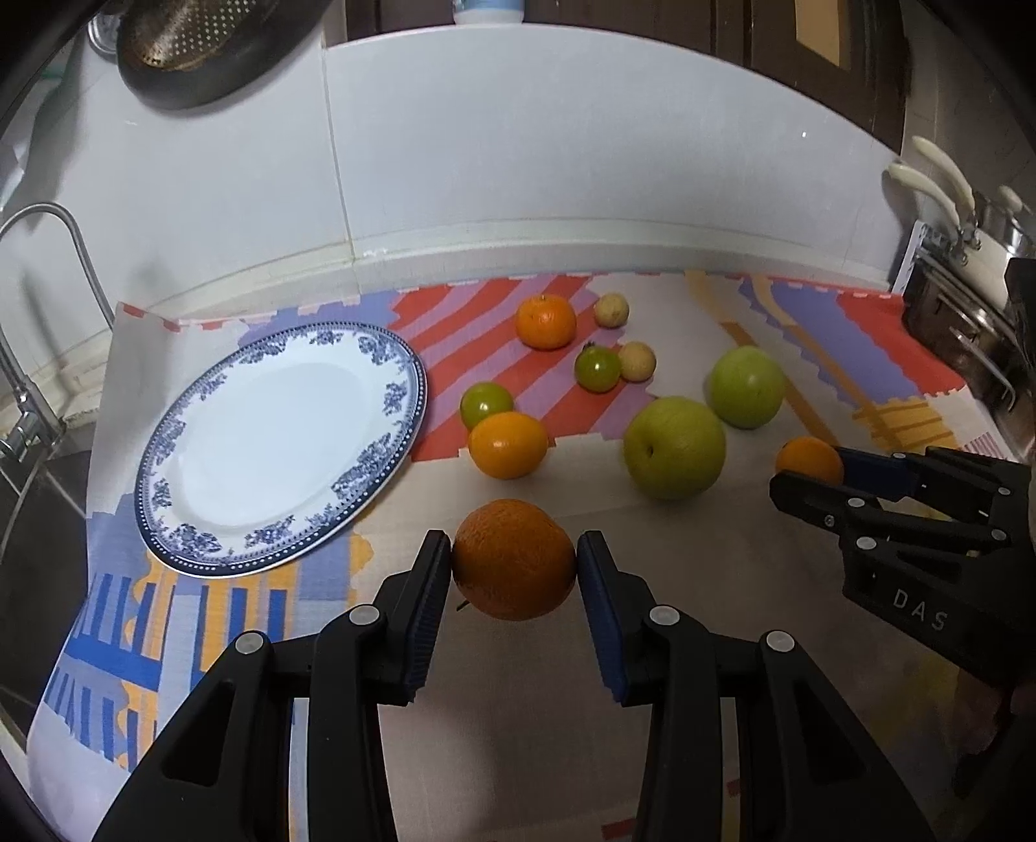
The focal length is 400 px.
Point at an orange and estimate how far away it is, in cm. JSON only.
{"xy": [512, 556], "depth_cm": 10.8}
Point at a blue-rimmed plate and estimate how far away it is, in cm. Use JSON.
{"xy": [275, 448], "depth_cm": 21.3}
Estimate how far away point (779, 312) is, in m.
0.333
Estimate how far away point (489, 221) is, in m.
0.313
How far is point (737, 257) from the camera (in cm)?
33.9
